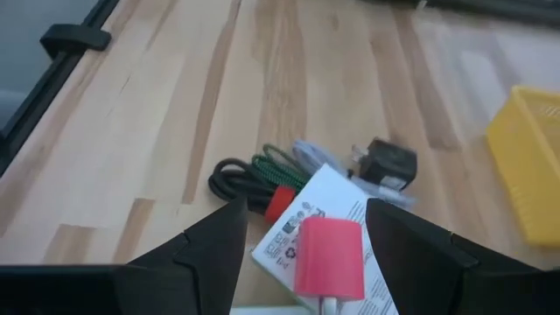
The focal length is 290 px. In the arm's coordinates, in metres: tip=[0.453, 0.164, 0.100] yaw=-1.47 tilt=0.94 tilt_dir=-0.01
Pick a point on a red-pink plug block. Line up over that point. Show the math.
Red-pink plug block: pixel (329, 265)
Where the gripper would land: (279, 255)
Gap right in the picture ≈ 0.020 m
Gap up in the picture ≈ -0.012 m
Picture right, in the arm's axes = (cos(yaw), sin(yaw)) = (cos(-1.47), sin(-1.47)) = (0.101, -0.995)
Picture up, in the arm's axes = (-sin(yaw), cos(yaw)) = (0.995, 0.101)
Move = gap right × picture right + gap up × picture up = 0.020 × (0.101, -0.995) + (-0.012) × (0.995, 0.101) = (-0.010, -0.021) m
Goal = tip + move = (0.453, 0.164) + (-0.010, -0.021) = (0.443, 0.143) m
Distance to move = √((-0.010)² + (-0.021)²) = 0.023 m
Lined up before moving (within 0.02 m)? 0.023 ≥ 0.02, so no
